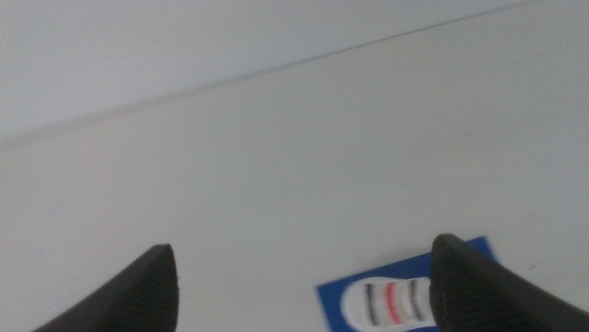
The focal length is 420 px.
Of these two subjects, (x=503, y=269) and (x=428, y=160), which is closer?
(x=503, y=269)

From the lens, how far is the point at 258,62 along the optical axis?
0.582 metres

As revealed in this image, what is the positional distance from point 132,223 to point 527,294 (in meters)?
0.525

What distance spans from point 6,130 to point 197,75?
0.863 ft

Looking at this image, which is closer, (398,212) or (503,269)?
(503,269)

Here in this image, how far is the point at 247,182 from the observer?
1.771ft

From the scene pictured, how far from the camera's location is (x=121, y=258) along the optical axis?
520mm

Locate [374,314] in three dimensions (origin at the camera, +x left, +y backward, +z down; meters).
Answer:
(-0.079, -0.442, 0.155)

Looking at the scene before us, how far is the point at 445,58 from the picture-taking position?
1.903 ft

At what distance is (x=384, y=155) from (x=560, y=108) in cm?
22.6

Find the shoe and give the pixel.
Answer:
[391, 302]

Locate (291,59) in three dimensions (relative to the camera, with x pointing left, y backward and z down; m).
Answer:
(0.011, -0.597, -0.155)

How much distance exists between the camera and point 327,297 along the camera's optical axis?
0.466 meters

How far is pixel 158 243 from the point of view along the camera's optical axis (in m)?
0.522

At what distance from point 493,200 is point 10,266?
23.77 inches

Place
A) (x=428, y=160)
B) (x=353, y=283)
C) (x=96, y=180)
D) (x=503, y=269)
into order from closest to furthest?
(x=503, y=269) < (x=353, y=283) < (x=428, y=160) < (x=96, y=180)

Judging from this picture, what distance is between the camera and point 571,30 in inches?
22.47

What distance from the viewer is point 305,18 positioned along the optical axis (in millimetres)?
537
